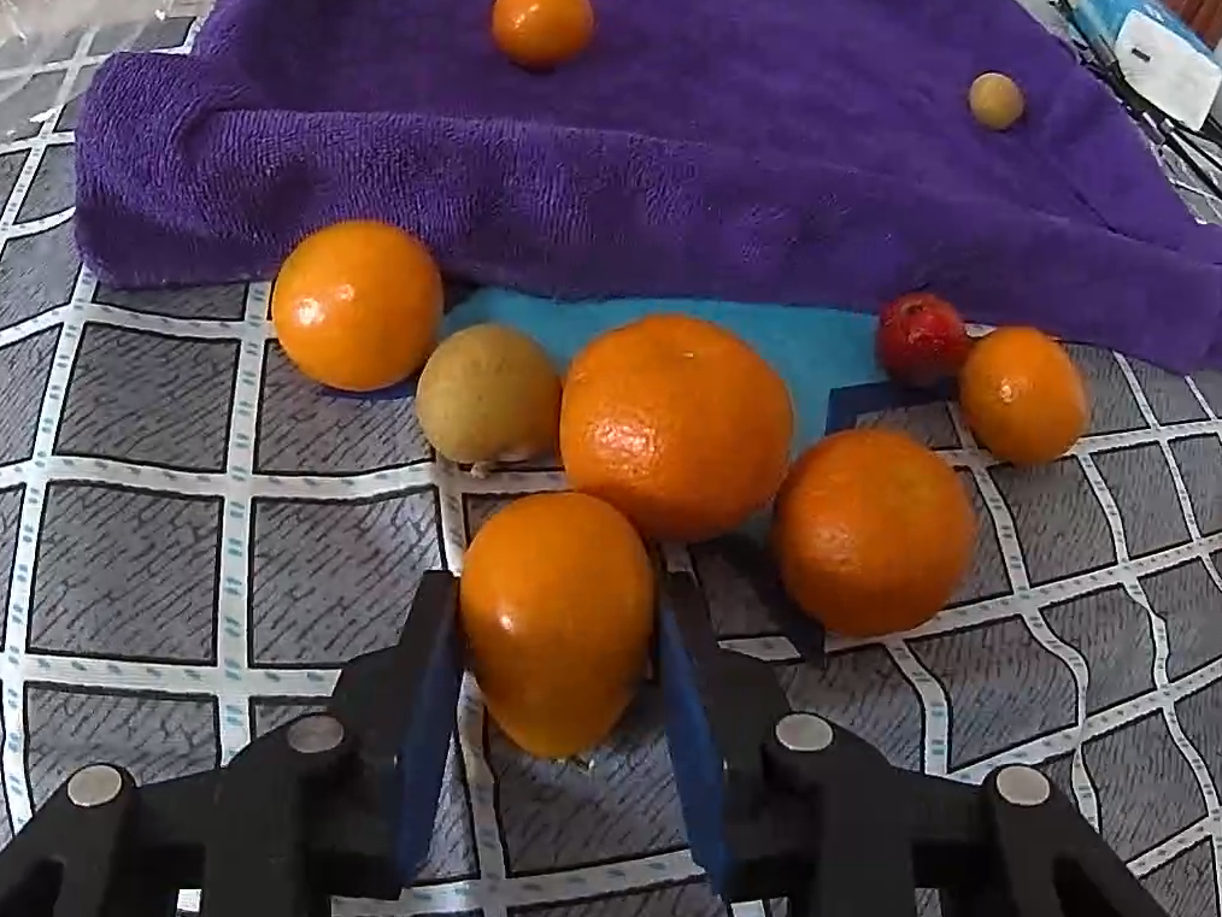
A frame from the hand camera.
(1) how wide would u say the orange is
(in m)
Solution: 0.03m
(2) What's the camera depth reading for the purple towel (m)?
Solution: 0.15m
(3) Could you tell me how far apart the orange at pixel (557, 624) and the purple towel at pixel (689, 148) really are (m)?
Solution: 0.10m
